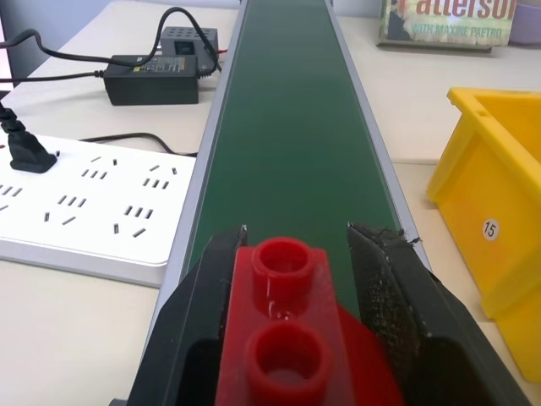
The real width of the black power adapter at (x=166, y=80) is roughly 45 mm.
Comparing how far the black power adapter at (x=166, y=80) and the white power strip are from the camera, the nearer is the white power strip.
